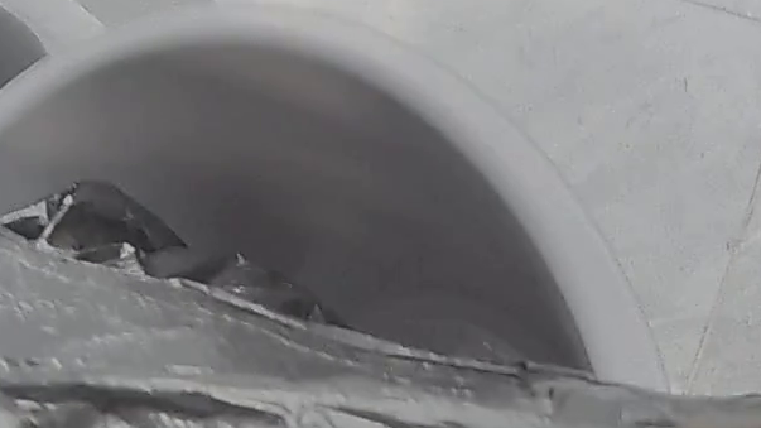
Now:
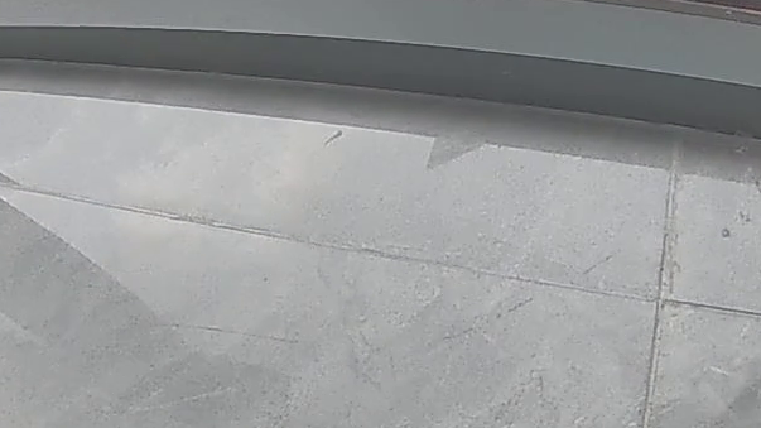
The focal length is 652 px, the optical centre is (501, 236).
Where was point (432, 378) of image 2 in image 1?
[589, 68]
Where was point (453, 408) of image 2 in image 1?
[605, 94]
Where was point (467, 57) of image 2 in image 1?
out of view
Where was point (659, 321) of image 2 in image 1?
out of view
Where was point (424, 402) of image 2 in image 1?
[580, 87]
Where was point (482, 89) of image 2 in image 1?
out of view
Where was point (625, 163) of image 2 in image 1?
out of view
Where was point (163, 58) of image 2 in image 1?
out of view
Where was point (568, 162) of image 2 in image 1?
out of view
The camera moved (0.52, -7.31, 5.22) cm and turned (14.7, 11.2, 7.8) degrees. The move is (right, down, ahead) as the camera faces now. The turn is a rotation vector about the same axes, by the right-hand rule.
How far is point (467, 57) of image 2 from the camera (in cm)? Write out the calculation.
Match in image 1: out of view, so can't triangulate
Depth ≈ 38.5 cm
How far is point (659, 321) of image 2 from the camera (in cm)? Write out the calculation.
Match in image 1: out of view, so can't triangulate
Depth ≈ 33.5 cm
